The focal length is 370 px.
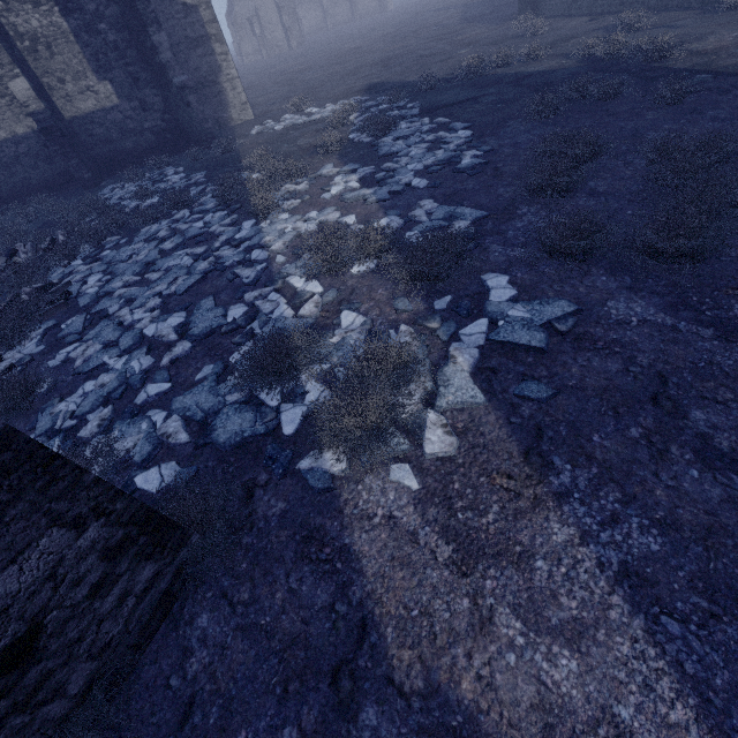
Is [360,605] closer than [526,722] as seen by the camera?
No

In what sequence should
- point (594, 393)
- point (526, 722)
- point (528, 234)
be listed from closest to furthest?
point (526, 722) < point (594, 393) < point (528, 234)

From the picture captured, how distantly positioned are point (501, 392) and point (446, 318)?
4.34 feet

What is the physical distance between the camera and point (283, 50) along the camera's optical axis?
46750mm

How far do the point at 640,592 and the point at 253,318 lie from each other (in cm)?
518

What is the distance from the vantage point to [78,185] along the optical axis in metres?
15.9

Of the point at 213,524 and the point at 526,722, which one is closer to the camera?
the point at 526,722

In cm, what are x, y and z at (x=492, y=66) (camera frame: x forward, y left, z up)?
(1320, -444, 1083)

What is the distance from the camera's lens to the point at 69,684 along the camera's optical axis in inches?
91.2

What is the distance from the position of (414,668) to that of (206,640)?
155 cm

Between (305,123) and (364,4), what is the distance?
6310 cm

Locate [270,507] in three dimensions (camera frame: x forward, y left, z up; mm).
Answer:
(3369, 900, -1269)

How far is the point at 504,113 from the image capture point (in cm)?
970

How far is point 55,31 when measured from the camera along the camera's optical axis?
12969mm

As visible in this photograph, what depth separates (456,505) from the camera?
3.00 meters

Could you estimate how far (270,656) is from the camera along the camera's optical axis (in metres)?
2.58

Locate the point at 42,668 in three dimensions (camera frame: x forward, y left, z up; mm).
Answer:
(2158, 1912, -1750)

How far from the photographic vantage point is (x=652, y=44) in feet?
31.9

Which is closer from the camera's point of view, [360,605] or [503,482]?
[360,605]

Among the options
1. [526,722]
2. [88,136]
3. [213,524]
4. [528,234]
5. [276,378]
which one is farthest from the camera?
[88,136]

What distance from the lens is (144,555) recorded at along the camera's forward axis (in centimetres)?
266

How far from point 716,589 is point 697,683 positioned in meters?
0.56

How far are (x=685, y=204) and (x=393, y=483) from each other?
188 inches
